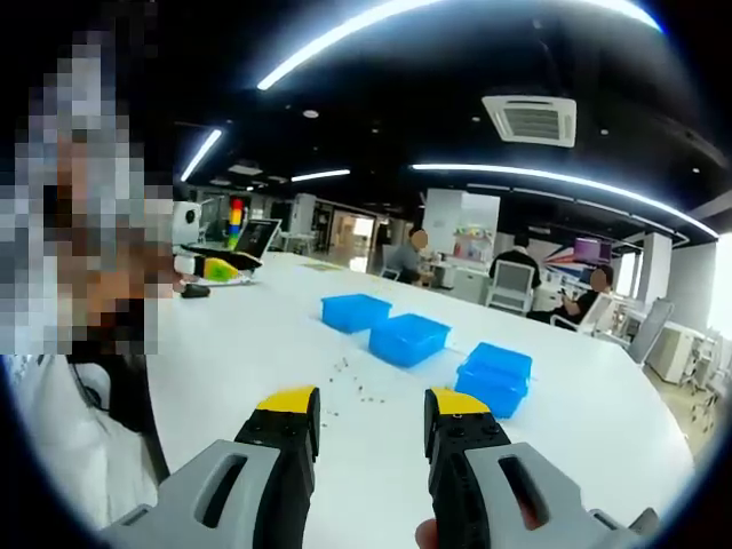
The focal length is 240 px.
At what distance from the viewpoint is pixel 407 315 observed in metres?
0.549

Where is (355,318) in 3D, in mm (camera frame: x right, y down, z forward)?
(-30, 86, 537)

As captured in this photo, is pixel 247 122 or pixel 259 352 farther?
pixel 247 122

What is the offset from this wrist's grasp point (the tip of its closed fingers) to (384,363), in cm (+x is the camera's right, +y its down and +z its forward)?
(1.8, 9.3, 28.9)

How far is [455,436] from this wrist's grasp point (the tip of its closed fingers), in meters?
0.062

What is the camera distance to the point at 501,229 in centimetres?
403.3

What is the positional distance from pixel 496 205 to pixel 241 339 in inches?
167.42

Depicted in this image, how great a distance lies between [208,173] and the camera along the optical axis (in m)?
4.362

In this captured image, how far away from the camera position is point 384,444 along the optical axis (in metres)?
0.221

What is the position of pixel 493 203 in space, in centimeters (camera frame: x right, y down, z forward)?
(214.4, -132.6, 363.0)

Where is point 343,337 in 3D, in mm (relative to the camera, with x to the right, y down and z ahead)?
(-53, 122, 500)

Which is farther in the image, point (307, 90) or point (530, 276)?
point (307, 90)

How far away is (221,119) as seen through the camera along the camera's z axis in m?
2.584

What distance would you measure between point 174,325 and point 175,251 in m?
0.206

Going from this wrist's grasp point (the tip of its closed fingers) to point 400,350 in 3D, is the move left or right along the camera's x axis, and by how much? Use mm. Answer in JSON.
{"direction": "right", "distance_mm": 44}

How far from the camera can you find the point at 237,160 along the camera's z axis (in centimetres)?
409.6

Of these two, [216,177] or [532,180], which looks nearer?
[532,180]

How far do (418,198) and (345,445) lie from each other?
4474mm

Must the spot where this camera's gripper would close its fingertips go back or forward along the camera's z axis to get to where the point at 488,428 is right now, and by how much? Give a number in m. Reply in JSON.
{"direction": "back", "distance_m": 0.058}

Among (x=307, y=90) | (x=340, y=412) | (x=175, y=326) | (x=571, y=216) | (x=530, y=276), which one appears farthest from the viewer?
(x=571, y=216)

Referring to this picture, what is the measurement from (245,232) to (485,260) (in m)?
3.647

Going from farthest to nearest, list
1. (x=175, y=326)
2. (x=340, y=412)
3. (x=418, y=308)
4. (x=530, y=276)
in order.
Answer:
(x=530, y=276) > (x=418, y=308) > (x=175, y=326) > (x=340, y=412)

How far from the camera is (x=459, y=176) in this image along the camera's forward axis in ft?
12.642

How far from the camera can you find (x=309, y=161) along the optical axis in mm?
4237

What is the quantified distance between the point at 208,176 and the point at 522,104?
233.36 inches

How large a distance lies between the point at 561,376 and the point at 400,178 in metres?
4.456

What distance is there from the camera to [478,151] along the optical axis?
2745mm
